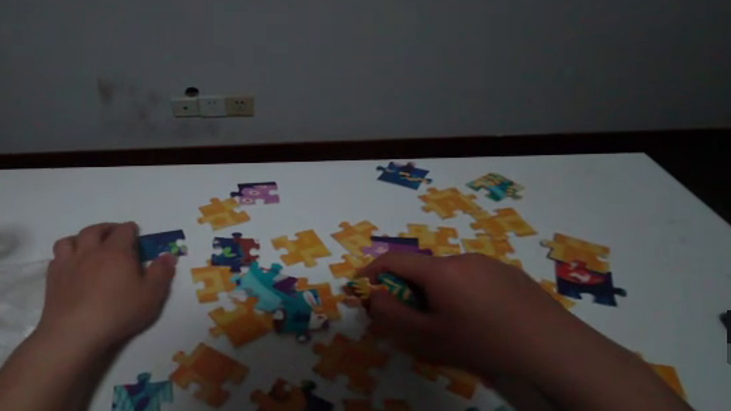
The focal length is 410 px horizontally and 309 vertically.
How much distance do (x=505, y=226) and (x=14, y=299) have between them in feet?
1.561

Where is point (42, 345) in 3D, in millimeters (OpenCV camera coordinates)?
(-209, 123, 219)

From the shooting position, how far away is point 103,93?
1.082 m

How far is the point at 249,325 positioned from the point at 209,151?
3.887 feet

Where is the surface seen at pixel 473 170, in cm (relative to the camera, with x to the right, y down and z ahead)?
(11.5, -5.2, 53.0)

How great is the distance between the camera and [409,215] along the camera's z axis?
459mm

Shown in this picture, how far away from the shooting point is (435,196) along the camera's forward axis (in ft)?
1.609

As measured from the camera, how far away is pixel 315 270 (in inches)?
15.08

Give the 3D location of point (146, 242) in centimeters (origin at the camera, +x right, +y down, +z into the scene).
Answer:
(-21.8, 4.9, 37.3)

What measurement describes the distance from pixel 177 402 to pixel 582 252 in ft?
1.307

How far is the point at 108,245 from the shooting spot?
307mm

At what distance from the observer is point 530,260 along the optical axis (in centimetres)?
43.7

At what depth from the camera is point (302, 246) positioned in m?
0.400

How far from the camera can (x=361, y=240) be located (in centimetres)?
42.0

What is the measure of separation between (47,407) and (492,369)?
0.280m

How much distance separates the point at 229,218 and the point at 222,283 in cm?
9.9

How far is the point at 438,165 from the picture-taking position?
20.84 inches
